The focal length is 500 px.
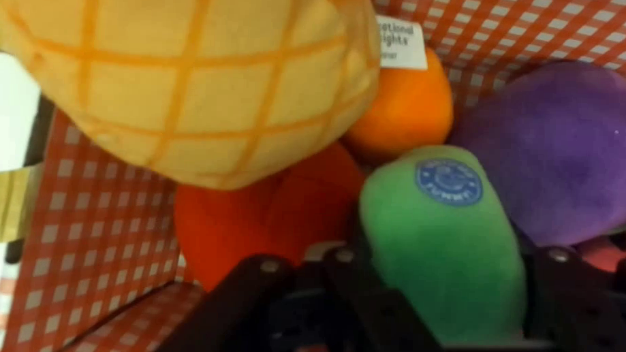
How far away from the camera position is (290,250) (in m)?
0.157

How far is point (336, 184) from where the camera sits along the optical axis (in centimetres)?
16.6

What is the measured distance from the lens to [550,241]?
18.0 cm

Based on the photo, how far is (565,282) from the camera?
0.352ft

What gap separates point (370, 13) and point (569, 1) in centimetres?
8.1

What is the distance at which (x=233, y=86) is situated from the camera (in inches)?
4.07

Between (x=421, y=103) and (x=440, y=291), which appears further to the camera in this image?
(x=421, y=103)

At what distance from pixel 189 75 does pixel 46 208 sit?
3.39 inches

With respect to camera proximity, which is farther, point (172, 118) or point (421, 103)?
point (421, 103)

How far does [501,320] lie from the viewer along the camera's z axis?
12.1cm

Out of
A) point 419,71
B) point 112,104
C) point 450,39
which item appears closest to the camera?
point 112,104

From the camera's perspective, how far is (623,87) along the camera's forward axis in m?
0.182

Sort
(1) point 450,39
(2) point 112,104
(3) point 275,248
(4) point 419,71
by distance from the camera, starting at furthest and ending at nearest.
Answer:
(1) point 450,39 > (4) point 419,71 > (3) point 275,248 > (2) point 112,104

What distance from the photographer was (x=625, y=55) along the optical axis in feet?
0.614

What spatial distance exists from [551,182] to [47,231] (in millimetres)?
166

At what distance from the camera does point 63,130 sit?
157 mm

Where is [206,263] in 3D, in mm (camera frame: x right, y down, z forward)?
(-35, 29, 164)

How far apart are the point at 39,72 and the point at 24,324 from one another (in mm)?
93

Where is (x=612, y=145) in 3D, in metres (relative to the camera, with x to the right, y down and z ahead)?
(0.103, -0.011, 0.169)

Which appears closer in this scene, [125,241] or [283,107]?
[283,107]

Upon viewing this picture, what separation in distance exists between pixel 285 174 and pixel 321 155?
1.6 cm

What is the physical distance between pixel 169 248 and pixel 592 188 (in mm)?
176

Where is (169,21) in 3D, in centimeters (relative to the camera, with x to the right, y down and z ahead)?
(-2.7, -3.0, 9.6)
